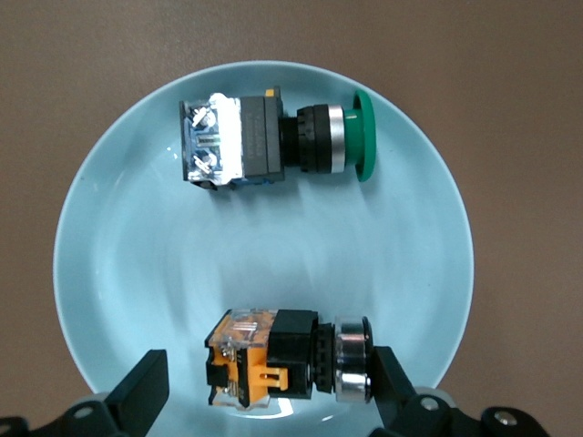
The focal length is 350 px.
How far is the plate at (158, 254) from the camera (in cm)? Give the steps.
Actual size: about 18.1 cm
Edges: (55, 248), (471, 248)
Size in the image = 471 - 55 = 416 px
Depth = focal length * actual size / size in the image = 350 * 18.1 / 416 = 15.2 cm
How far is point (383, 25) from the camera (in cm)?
17.0
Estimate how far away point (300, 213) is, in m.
0.169
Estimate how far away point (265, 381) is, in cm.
13.4
